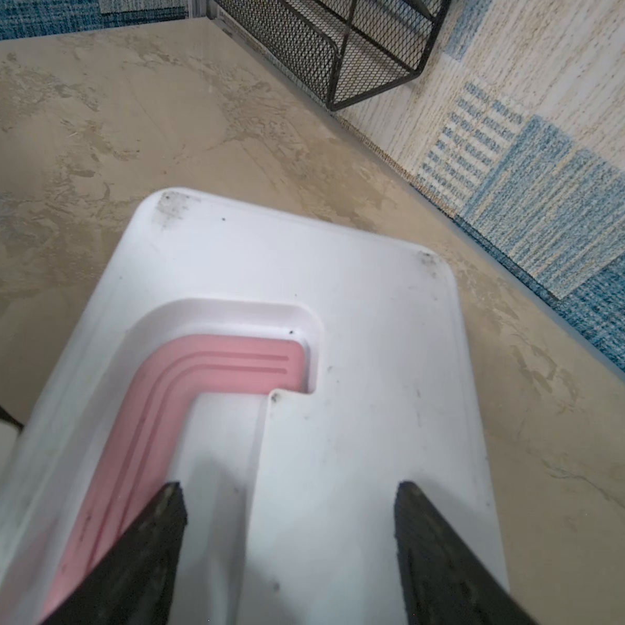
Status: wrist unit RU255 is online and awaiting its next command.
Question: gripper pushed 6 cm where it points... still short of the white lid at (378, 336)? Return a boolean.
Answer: False

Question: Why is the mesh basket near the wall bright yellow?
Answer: It isn't yellow; it's dark, nearly black.

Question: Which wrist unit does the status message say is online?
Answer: The status message says wrist unit RU255 is online.

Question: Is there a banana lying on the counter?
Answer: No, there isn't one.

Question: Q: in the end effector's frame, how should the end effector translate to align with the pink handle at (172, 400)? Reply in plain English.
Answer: About 3.6 cm to the left and 1.1 cm up.

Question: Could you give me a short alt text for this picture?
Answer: Two dark gripper fingers hover over a white plastic object with a pink ridged part, on a beige marbled surface.

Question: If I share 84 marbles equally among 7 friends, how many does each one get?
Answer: Each friend gets 12 marbles.

